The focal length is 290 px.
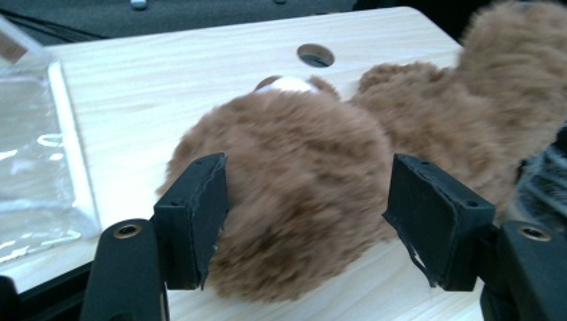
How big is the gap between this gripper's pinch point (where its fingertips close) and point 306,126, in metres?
0.05

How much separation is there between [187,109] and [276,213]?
7.60 inches

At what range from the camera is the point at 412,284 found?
0.23 meters

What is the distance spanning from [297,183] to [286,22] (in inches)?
13.33

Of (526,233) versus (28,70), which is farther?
(28,70)

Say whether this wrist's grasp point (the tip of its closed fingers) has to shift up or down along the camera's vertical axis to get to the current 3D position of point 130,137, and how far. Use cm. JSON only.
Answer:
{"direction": "up", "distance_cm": 2.9}

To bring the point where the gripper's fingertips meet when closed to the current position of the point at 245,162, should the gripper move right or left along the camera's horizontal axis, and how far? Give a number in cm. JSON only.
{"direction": "left", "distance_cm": 2.8}

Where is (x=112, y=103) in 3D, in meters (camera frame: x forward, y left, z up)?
(0.280, 0.166, 0.055)

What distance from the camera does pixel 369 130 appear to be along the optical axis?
154 mm

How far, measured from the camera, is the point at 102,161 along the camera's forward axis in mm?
245

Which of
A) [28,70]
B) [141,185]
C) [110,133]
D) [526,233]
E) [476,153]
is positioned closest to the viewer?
[526,233]

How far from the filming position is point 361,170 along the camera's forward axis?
14.6 cm

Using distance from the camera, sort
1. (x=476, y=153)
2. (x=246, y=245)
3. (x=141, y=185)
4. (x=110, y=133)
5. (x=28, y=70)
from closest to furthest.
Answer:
(x=246, y=245) < (x=476, y=153) < (x=141, y=185) < (x=110, y=133) < (x=28, y=70)

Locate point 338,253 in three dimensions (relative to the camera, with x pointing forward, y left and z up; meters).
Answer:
(0.157, -0.030, -0.050)

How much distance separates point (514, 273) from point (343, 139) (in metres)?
0.10

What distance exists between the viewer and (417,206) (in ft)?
0.28

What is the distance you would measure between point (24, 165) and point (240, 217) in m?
0.22

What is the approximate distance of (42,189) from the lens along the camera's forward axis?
22.3 cm

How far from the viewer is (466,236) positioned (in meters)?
0.07

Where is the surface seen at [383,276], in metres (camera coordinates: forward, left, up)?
(0.228, -0.078, -0.091)

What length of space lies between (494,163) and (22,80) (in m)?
0.41

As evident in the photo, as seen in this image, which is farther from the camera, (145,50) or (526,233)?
(145,50)

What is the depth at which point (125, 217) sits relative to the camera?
0.22 m

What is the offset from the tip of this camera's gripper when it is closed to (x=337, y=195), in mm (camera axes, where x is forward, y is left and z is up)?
(30, -17, -10)

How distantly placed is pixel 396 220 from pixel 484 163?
0.418 ft

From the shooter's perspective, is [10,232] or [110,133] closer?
[10,232]

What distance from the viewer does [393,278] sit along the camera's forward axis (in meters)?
0.23
